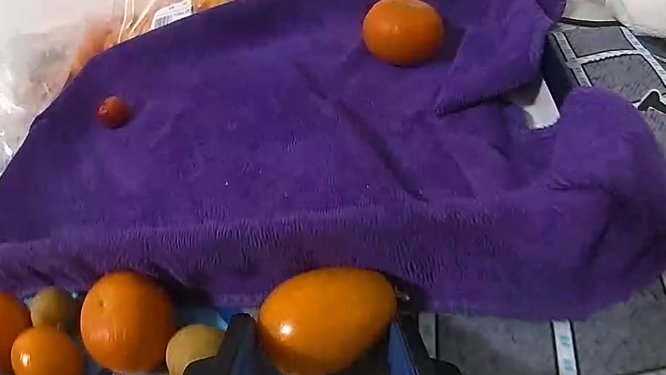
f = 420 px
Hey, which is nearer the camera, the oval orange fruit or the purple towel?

the oval orange fruit

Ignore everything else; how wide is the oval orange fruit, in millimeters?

40 mm

